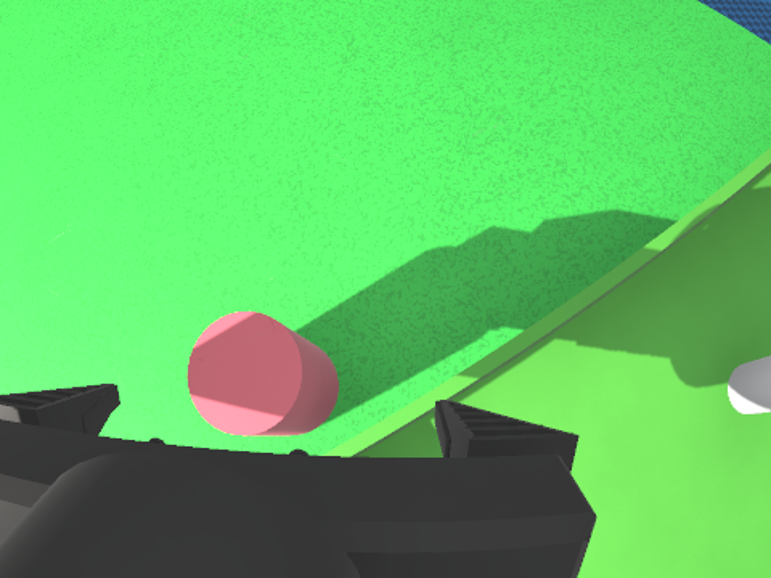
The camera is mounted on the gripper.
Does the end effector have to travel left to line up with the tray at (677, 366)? no
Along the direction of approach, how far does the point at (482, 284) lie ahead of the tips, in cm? 6.6 cm
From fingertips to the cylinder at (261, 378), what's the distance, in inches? 0.4 in
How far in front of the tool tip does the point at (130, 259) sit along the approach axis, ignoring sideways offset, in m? 0.103 m
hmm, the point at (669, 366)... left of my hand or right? right
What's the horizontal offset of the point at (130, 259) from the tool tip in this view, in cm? left: 9.6 cm
